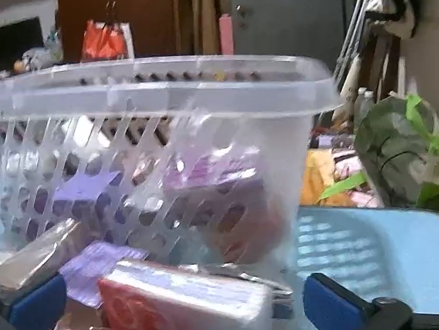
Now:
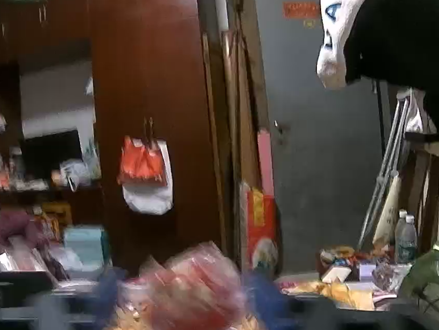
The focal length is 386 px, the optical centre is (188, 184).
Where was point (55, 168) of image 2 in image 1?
[17, 57]
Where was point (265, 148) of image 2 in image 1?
[226, 30]
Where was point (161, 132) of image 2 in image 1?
[123, 14]
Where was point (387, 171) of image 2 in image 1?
[348, 52]
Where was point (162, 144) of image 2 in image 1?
[124, 25]
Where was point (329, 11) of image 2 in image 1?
out of view
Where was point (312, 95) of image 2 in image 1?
out of view
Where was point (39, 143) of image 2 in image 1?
[0, 34]
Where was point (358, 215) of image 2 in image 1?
hidden
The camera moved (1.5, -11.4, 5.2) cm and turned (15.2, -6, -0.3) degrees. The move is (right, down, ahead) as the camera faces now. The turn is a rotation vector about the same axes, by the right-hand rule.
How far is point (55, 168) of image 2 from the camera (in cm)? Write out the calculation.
In image 1: (17, 57)
Lens distortion: too large to triangulate
Estimated depth ≈ 287.7 cm
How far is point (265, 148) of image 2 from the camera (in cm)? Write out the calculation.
In image 1: (226, 30)
Lens distortion: too large to triangulate
Estimated depth ≈ 255.5 cm
